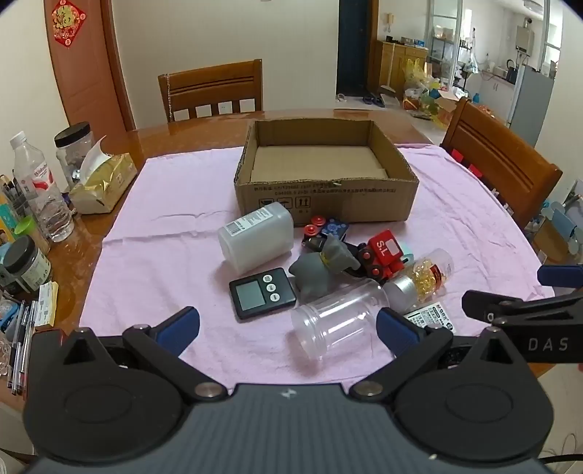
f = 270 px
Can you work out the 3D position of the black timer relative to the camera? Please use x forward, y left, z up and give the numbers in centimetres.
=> 30.6, 2.5, -5.3
